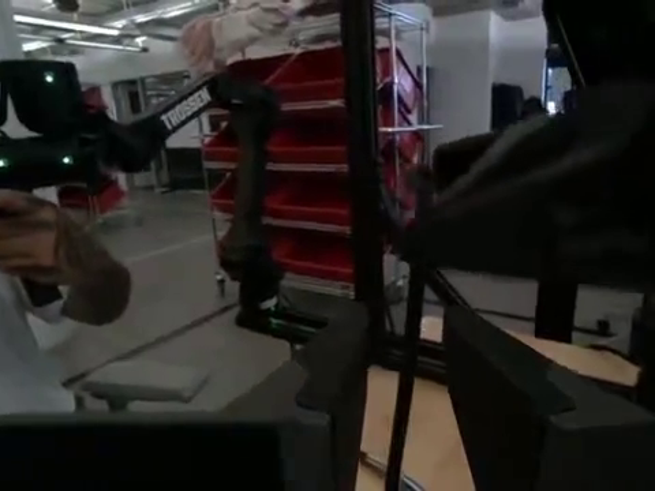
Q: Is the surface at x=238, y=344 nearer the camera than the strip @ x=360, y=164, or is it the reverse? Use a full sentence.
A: In the depth comparison of the surface at x=238, y=344 and the strip @ x=360, y=164, the closer one is the strip @ x=360, y=164.
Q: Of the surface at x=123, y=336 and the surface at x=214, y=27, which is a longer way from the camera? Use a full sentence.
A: Between the surface at x=123, y=336 and the surface at x=214, y=27, the one lying at greater depth is the surface at x=123, y=336.
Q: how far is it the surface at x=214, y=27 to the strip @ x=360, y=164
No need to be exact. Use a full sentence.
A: The actual distance between the surface at x=214, y=27 and the strip @ x=360, y=164 is close to 2.0 meters.
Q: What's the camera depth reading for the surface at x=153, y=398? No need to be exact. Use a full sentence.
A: From the lens, the surface at x=153, y=398 is about 0.9 meters away.
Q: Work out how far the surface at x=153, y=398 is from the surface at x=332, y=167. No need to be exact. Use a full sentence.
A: In the real scene, the surface at x=153, y=398 and the surface at x=332, y=167 are separated by 1.6 meters, point to point.
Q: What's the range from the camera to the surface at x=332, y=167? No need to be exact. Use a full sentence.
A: The photo places the surface at x=332, y=167 at a depth of 2.3 meters.
